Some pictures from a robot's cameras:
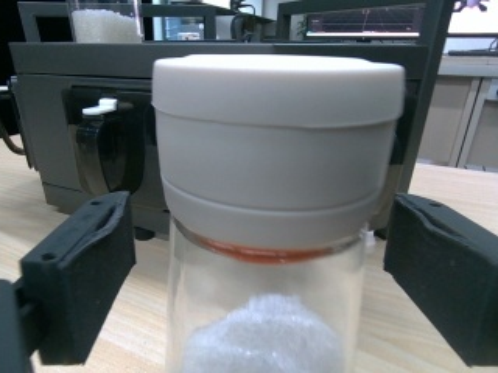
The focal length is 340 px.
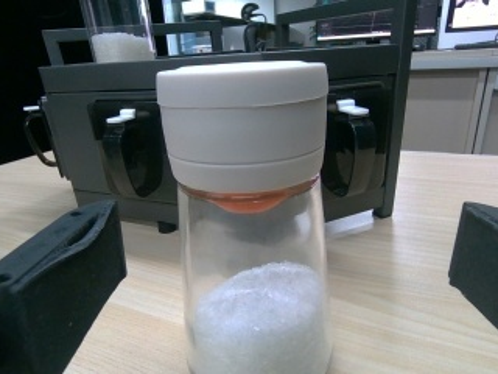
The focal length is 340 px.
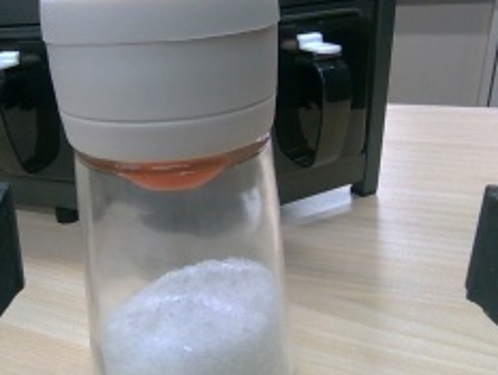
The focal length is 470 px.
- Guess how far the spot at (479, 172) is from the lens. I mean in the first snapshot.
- 47.0 cm
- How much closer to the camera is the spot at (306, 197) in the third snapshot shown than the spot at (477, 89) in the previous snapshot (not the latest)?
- 116.5 cm
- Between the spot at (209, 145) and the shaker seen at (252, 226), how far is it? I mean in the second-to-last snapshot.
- 3.1 cm
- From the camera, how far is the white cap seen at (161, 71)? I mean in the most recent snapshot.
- 9.6 cm
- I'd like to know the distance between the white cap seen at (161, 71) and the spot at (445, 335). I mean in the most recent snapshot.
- 16.9 cm
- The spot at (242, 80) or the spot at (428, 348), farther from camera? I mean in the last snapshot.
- The spot at (428, 348)
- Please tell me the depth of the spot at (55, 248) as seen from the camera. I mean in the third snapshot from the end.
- 6.5 cm
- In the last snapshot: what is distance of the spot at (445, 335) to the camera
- 20.3 cm
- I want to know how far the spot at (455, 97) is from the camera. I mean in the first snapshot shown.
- 152.4 cm
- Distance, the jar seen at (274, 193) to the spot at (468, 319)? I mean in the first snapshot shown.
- 4.9 cm
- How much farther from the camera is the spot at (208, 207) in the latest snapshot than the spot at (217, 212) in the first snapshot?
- 4.3 cm
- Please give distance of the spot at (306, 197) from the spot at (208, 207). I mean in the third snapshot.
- 19.1 cm
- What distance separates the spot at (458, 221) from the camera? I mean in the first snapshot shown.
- 8.2 cm
